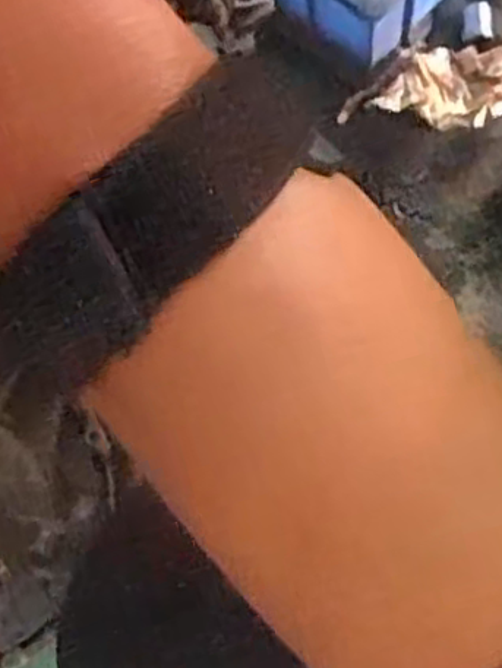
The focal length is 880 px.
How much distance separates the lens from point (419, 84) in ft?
2.424

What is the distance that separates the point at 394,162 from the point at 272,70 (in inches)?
4.73

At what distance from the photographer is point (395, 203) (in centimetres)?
72.7

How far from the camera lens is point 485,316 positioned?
2.299 feet

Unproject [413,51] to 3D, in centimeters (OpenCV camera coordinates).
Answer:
(13.4, -22.8, 74.7)

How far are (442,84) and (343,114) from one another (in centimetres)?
8.5

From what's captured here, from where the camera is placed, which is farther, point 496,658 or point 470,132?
point 470,132

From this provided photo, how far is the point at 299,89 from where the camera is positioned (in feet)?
2.429

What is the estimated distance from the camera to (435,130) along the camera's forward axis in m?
0.734

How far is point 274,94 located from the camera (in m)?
0.737

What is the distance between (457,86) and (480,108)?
26 millimetres

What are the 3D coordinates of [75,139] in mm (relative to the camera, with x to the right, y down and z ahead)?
(-26, -29, 141)

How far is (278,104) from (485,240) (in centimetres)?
19.8

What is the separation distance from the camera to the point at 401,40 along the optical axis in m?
0.750

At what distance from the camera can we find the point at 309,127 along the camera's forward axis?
28.94 inches

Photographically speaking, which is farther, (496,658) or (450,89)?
(450,89)

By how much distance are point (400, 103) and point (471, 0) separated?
0.364 feet

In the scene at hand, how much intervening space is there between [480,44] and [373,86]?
96 millimetres

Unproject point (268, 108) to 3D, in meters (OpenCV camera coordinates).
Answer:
(0.016, -0.178, 0.736)

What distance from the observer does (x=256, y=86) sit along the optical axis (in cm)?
73.3
